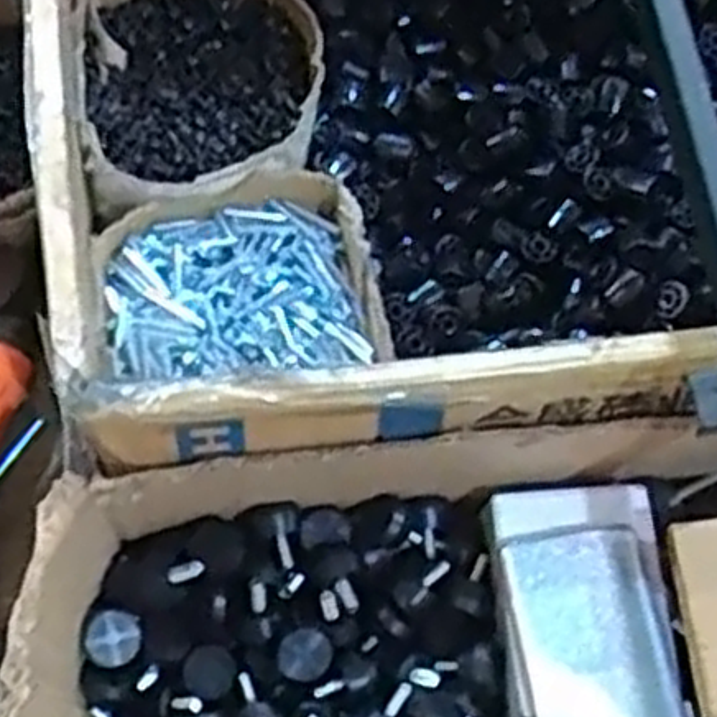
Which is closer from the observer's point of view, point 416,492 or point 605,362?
point 605,362

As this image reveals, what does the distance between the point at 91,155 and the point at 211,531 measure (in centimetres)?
21.9

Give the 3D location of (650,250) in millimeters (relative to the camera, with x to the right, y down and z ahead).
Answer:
(161, -59, 655)

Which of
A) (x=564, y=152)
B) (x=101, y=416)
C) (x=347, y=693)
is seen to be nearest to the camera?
(x=101, y=416)

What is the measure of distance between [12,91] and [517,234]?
0.331 m

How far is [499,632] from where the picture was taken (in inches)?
23.99

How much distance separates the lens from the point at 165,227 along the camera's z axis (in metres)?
0.664

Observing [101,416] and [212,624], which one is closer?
[101,416]

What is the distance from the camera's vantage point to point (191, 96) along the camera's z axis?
703 mm

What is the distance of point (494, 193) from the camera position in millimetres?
699

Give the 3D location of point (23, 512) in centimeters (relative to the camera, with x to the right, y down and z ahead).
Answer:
(-19.8, 9.1, 70.4)

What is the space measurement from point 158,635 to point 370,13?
1.292 ft

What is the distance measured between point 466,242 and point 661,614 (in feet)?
0.796

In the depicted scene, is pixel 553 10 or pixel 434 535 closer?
pixel 434 535

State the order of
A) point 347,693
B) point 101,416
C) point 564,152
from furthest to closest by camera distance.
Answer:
point 564,152, point 347,693, point 101,416

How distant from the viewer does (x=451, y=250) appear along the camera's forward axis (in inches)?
27.66

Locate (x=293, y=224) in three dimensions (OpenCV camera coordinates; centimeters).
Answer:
(-3.7, -7.5, 67.2)

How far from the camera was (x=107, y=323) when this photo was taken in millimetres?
627

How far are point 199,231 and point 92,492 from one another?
18.5 cm

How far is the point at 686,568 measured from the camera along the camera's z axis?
58.0 centimetres

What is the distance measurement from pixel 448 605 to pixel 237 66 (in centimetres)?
34.3

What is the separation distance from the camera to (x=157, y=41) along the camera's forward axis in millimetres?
720

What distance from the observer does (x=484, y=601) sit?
0.620 metres
